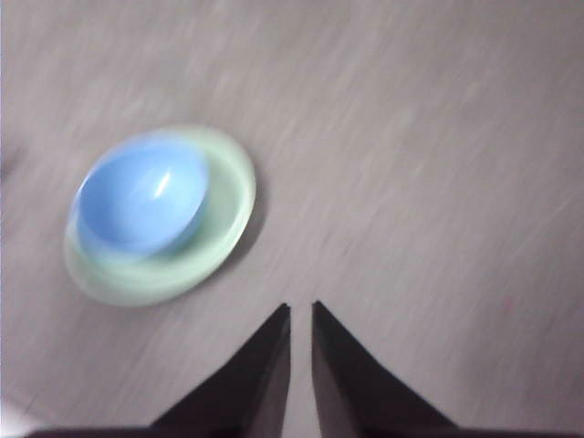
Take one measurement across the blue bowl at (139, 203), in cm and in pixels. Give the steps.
Actual span ≈ 13.4 cm
Edges: (75, 209), (207, 183)
Apparent span = √((207 − 75)² + (209 − 183)²) = 135 px
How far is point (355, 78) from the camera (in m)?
0.554
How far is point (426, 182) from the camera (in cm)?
46.0
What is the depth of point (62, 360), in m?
0.399
